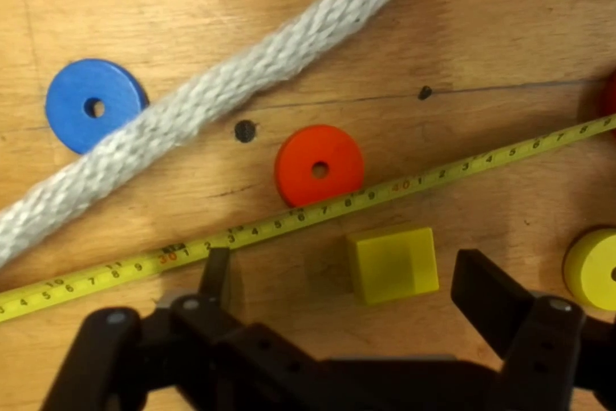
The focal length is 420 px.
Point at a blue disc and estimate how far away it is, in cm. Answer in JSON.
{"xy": [77, 86], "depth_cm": 15.9}
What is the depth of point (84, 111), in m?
0.160
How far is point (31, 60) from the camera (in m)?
0.166
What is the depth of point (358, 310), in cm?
19.1
